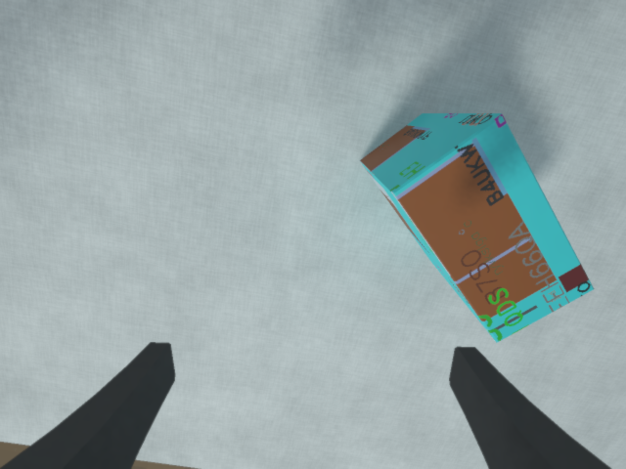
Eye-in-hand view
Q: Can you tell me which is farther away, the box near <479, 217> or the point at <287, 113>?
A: The point at <287, 113>
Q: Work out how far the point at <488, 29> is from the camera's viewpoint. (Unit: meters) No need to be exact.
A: Approx. 0.18 meters
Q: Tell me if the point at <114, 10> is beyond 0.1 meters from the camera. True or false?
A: True
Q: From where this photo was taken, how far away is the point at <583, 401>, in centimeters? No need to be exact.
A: Approx. 29 centimeters
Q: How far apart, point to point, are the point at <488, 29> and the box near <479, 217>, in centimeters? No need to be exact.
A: Approx. 13 centimeters
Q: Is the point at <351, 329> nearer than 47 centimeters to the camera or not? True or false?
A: True
